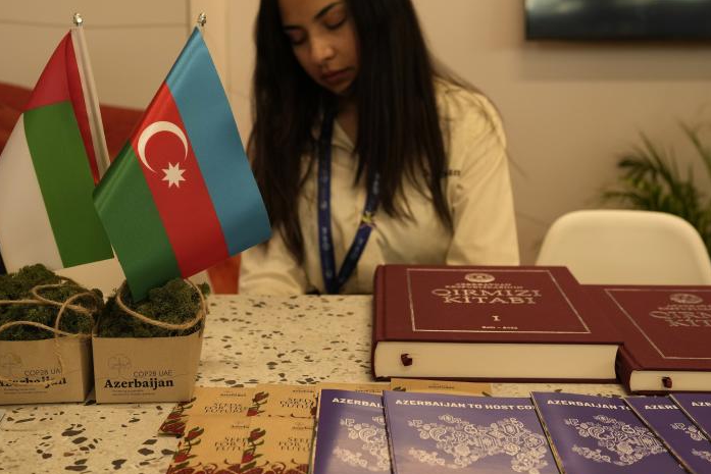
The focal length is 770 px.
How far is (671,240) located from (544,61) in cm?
142

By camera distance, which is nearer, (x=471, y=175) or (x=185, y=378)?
(x=185, y=378)

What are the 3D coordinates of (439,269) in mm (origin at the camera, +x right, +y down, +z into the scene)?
(134, 52, 1232)

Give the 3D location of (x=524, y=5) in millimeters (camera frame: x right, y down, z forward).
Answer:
(636, -869, 2861)

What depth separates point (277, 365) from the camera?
3.27ft

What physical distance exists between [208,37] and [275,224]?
3.72 feet

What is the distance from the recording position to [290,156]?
1.77 meters

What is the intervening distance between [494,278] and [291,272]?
0.70 metres

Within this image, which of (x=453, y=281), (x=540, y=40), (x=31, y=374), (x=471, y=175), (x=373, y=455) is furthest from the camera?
(x=540, y=40)

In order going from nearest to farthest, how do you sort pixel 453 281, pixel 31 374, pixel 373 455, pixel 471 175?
pixel 373 455
pixel 31 374
pixel 453 281
pixel 471 175

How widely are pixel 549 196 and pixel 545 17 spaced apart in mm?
706

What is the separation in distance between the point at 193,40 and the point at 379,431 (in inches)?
20.2

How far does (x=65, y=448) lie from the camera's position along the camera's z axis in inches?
31.1

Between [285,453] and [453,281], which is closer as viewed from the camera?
[285,453]

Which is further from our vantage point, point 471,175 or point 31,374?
point 471,175

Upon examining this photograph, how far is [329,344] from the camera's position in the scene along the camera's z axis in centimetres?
107

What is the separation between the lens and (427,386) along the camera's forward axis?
2.98 feet

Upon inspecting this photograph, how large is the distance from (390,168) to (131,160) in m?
0.90

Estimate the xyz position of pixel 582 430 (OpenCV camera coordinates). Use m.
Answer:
(0.23, 0.20, 0.77)

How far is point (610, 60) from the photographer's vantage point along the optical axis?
116 inches

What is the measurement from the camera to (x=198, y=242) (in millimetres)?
931

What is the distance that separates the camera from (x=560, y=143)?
304 cm

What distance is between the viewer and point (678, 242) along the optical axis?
1712 millimetres
